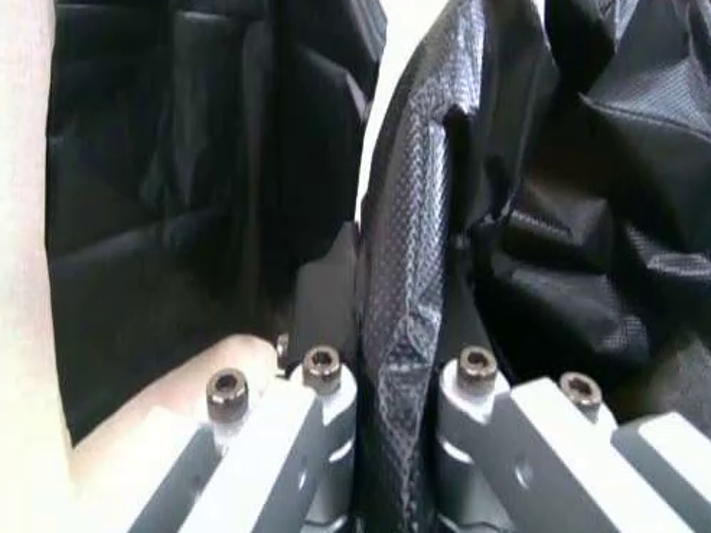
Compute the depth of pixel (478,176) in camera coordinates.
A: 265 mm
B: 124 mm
B: 124 mm
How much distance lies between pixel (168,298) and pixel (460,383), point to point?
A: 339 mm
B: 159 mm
A: 339 mm
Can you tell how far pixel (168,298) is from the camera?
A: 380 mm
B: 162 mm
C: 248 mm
A: 380 mm
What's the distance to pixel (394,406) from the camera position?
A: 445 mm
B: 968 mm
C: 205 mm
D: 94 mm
D: 94 mm
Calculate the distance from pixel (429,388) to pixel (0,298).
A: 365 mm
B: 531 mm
A: 365 mm
